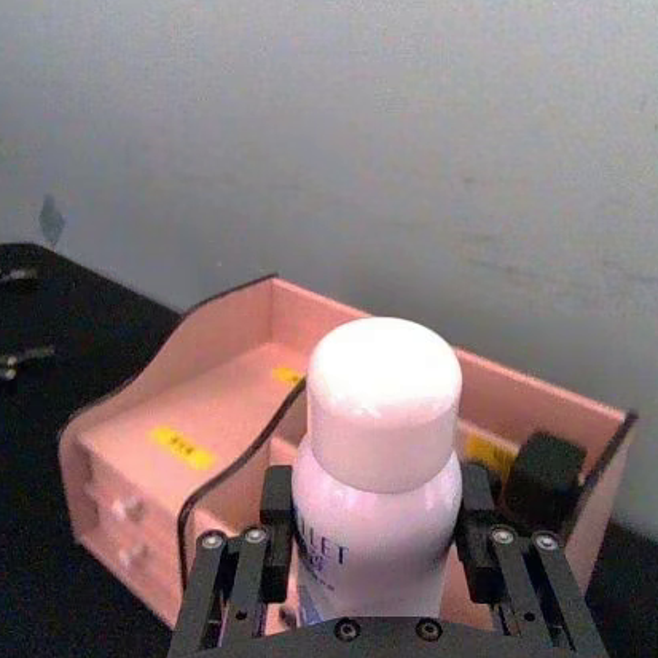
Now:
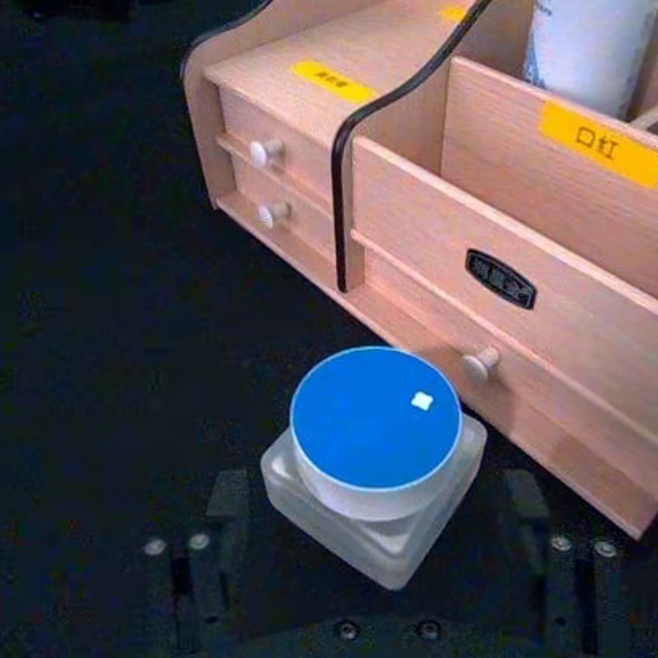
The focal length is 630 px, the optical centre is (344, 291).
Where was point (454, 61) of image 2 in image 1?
[273, 441]
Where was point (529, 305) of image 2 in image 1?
hidden
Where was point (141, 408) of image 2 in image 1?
out of view
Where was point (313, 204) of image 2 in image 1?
[163, 550]
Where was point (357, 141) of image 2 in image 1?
[197, 513]
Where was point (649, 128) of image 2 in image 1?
hidden
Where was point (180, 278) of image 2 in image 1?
[41, 620]
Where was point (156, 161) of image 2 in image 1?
[27, 492]
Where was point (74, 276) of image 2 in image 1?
out of view
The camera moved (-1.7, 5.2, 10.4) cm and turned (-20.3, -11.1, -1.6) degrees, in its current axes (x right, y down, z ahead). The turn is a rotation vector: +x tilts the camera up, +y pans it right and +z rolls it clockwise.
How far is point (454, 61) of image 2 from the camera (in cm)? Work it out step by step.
In image 1: (273, 441)
Lens distortion: small
Corrected for the turn = (273, 441) rotated by (20.3, 11.1, 1.6) degrees = (396, 214)
Shift in y = 214 - 61 = 153 px
Pixels from centre = 214 - 291 = -77 px
Depth = (focal length * move down - pixels from centre * move ahead) / shift = (630 * 5.2 - (-77) * 10.4) / 153 = (3276 - (-800.8)) / 153 = 4076.8 / 153 = 26.6 cm
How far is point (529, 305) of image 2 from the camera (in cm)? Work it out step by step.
In image 1: hidden, so can't triangulate
Estimated depth: about 21.4 cm
